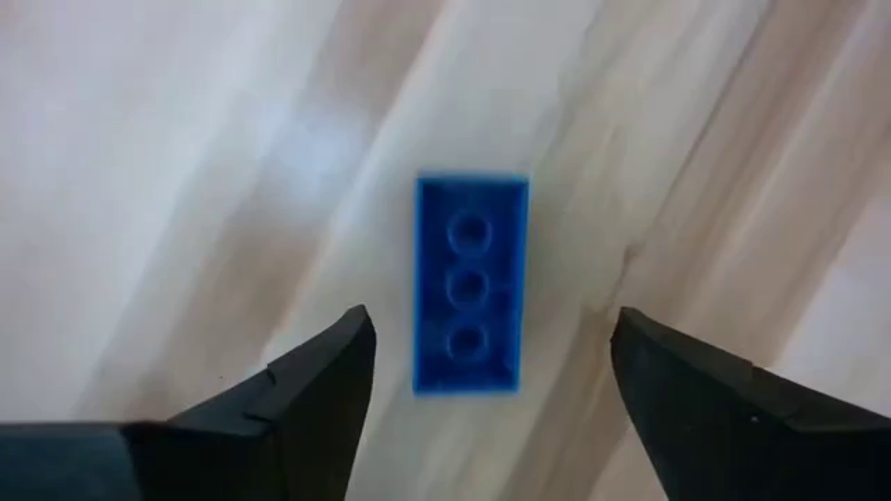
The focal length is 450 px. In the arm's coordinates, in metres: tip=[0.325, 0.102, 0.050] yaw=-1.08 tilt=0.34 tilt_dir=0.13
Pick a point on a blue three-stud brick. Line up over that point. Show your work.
Blue three-stud brick: at (471, 284)
Spot straight below the gripper: (474, 317)
Offset right in the picture ≈ -0.001 m
Offset up in the picture ≈ 0.009 m
Picture right, in the arm's axes = (cos(yaw), sin(yaw)) = (cos(-1.08), sin(-1.08)) = (0.471, -0.882)
Picture up, in the arm's axes = (-sin(yaw), cos(yaw)) = (0.882, 0.471)
Move = offset right × picture right + offset up × picture up = -0.001 × (0.471, -0.882) + 0.009 × (0.882, 0.471) = (0.007, 0.005) m
Goal = tip + move = (0.325, 0.102) + (0.007, 0.005) = (0.332, 0.107) m
Length of the move = √(0.007² + 0.005²) = 0.009 m
Lined up to begin with (within 0.02 m)? 0.009 < 0.02, so yes
